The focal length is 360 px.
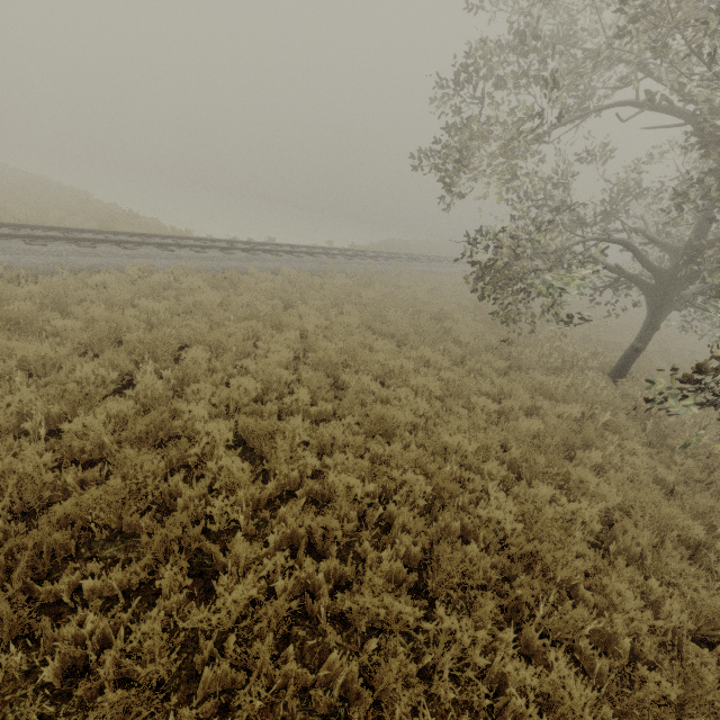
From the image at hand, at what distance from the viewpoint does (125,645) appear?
2854 mm

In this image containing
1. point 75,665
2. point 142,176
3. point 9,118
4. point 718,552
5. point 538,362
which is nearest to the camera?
point 75,665

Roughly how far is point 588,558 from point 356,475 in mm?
3191

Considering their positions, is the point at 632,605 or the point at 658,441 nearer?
the point at 632,605

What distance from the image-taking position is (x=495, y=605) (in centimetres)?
390

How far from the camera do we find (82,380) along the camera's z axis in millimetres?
5520

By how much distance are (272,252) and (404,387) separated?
11878mm

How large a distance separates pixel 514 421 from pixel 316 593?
5.65 metres

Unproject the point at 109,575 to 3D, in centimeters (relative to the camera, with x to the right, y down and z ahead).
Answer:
(-233, 200, 335)

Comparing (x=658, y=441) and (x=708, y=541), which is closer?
(x=708, y=541)

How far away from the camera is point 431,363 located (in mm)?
9266

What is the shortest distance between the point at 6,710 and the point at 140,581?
108 cm

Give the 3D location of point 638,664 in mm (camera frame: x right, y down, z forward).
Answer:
(2721, 2973, 3518)

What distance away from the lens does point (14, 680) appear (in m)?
2.73

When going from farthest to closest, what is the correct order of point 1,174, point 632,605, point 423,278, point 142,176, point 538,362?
point 142,176 → point 1,174 → point 423,278 → point 538,362 → point 632,605

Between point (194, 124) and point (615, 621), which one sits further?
point (194, 124)

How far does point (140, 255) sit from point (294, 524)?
11.8 m

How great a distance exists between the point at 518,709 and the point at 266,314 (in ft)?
27.9
